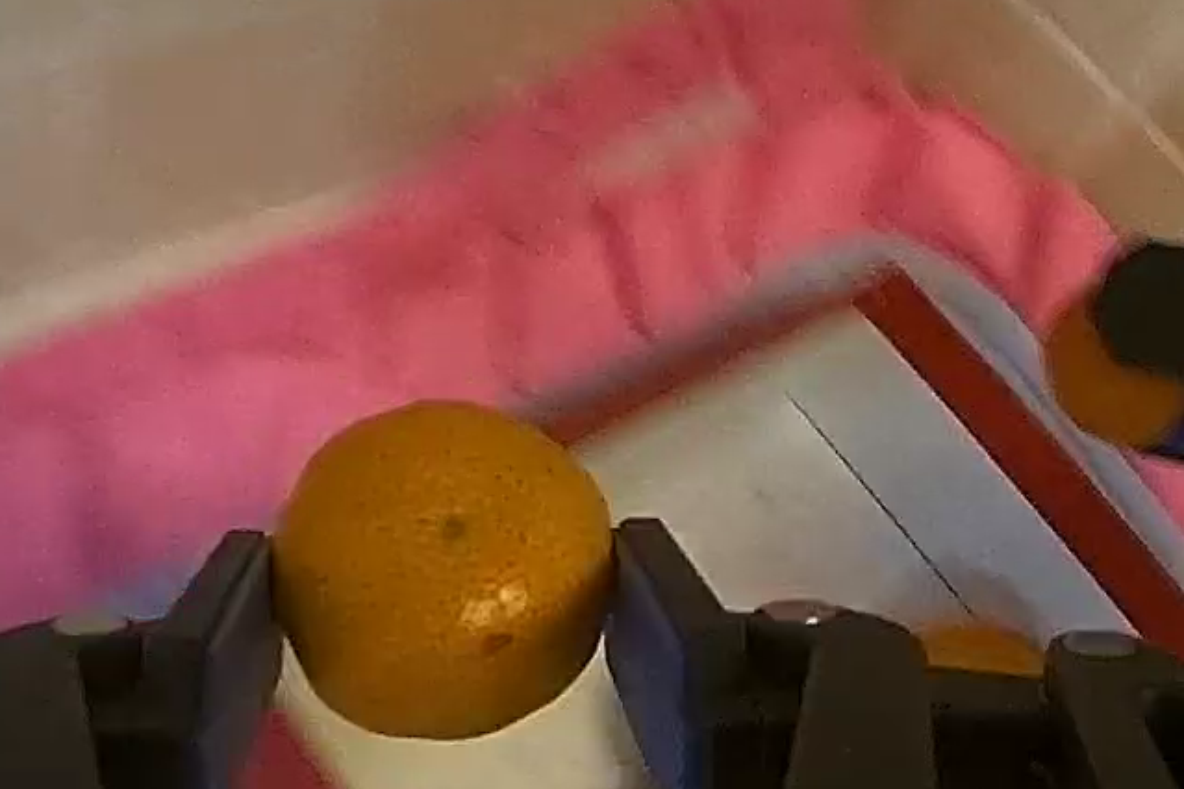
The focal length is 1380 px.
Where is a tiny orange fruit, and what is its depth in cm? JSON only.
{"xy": [440, 549], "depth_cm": 12.8}
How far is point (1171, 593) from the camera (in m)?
0.321
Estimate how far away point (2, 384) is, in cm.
32.1
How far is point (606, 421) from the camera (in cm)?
32.7
